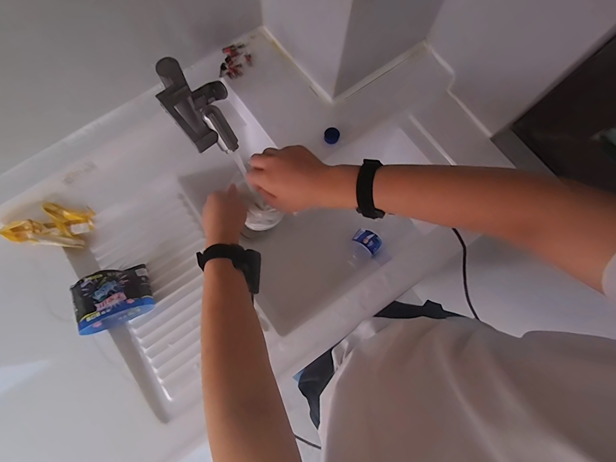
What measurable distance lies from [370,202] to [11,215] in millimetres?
683

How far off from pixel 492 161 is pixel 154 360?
2.535 ft

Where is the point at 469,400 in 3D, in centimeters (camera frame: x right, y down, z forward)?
(14.0, 14.9, 27.8)

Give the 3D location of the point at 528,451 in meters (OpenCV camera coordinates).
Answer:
(0.144, 0.146, 0.210)

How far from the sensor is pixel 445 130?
698 mm

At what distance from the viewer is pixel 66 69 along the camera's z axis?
20.99 inches

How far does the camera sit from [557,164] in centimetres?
71.4

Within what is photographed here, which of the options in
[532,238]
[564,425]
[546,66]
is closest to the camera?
[564,425]

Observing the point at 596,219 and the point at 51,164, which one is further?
the point at 51,164

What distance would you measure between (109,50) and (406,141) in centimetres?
59.6

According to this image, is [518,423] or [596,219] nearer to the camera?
[518,423]

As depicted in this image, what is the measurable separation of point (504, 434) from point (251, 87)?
65.8cm

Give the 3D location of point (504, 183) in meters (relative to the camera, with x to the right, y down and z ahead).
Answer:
(0.207, -0.049, 0.353)

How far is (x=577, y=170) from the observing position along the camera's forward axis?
2.260 feet

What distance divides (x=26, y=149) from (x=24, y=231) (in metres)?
0.159

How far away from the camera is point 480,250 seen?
541 millimetres

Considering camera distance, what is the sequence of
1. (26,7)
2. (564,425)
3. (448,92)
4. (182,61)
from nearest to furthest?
(564,425), (26,7), (182,61), (448,92)

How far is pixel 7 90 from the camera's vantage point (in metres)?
0.502

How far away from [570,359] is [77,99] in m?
0.803

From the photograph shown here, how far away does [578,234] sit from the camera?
1.010 feet

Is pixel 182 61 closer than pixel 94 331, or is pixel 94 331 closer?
pixel 94 331

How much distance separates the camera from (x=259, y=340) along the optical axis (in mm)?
365

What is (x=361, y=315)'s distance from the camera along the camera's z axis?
0.595m
